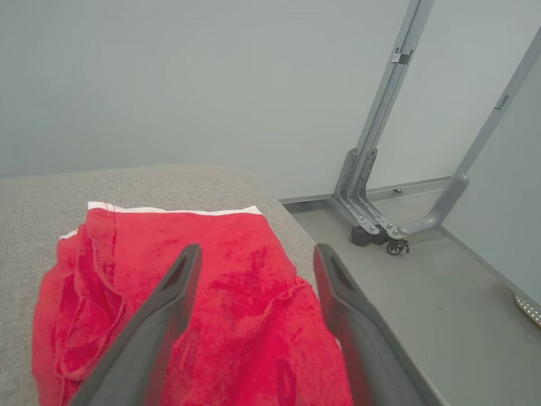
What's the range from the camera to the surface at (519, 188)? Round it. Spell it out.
sixty-eight centimetres

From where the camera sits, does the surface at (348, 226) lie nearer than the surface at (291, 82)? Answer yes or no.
no

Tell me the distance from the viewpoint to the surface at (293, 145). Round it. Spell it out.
seventy-nine centimetres

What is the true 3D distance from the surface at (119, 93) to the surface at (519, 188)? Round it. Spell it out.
ninety-one centimetres

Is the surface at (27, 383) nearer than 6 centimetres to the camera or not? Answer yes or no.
no

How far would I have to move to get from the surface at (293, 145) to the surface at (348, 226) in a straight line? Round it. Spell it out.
thirty-two centimetres

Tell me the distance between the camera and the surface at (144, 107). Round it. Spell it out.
fifty-eight centimetres

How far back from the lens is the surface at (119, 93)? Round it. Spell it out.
fifty-four centimetres

